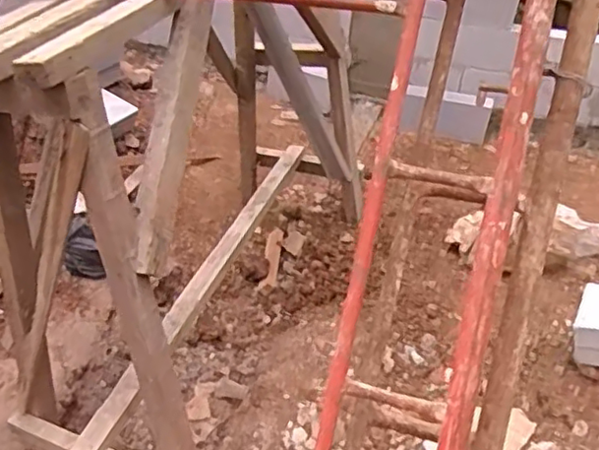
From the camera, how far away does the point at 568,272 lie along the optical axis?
6.393ft

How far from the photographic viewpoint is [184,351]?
2.049 metres

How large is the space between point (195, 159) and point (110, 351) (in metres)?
1.030

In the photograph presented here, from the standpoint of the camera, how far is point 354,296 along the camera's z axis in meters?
1.010

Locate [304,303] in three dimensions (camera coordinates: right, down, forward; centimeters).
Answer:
(1.3, 26.6, 214.2)

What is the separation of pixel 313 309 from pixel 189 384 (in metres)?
0.473

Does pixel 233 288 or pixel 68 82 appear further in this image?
pixel 233 288

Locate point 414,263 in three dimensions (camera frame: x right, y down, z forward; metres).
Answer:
(0.370, 0.126, 2.119)

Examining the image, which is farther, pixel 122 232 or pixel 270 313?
pixel 270 313

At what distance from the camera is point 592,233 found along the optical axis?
199.7cm

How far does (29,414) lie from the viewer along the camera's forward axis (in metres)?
1.465

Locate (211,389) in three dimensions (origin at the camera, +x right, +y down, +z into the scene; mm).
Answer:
(-272, 508, 1927)

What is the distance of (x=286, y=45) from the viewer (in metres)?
2.063

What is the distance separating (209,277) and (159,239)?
702 mm

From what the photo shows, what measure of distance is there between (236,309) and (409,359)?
0.655m

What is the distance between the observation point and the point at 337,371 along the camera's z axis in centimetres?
100.8

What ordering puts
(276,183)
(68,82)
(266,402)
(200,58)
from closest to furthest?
(68,82)
(200,58)
(266,402)
(276,183)

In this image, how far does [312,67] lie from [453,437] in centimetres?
144.0

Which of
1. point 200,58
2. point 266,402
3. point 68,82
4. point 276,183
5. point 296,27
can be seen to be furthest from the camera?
point 276,183

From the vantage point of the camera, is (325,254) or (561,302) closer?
(561,302)

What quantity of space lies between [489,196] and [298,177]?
1829 mm

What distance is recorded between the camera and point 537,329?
1806mm

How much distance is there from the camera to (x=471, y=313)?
0.977m
